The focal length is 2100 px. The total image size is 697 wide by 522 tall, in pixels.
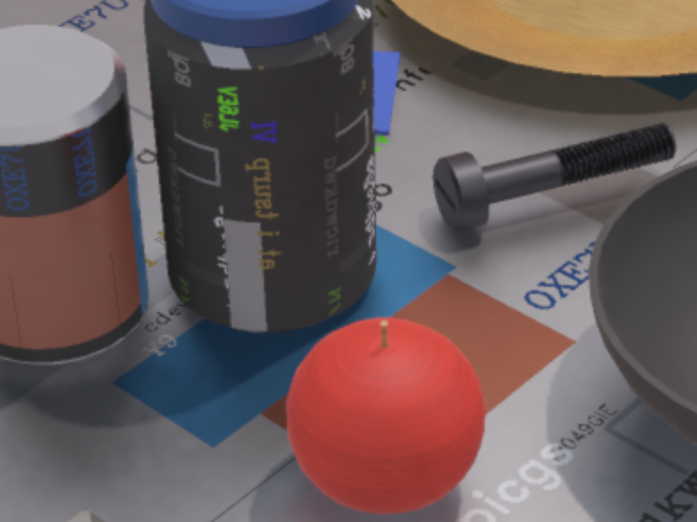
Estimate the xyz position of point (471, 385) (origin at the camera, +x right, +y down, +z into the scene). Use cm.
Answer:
(4.1, 4.2, 70.3)

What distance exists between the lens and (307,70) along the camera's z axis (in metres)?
0.723

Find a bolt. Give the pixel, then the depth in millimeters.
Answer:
(541, 171), 843 millimeters

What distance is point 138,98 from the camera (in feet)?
3.039

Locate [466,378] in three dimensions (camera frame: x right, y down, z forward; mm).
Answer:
(39, 39, 701)

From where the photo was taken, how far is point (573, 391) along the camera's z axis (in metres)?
0.771

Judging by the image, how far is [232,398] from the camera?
77.1 centimetres

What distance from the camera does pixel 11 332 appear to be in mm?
774

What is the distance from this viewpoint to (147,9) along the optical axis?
74.7cm

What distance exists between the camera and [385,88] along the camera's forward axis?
92.4cm

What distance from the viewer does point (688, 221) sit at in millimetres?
799
